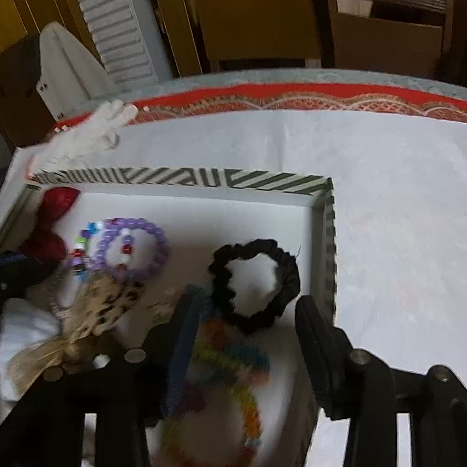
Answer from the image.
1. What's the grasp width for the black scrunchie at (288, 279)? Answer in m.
0.061 metres
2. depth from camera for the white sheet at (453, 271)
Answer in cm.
17.9 centimetres
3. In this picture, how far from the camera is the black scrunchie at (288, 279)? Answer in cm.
19.1 centimetres
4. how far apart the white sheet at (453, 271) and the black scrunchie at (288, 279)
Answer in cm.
13.6 centimetres
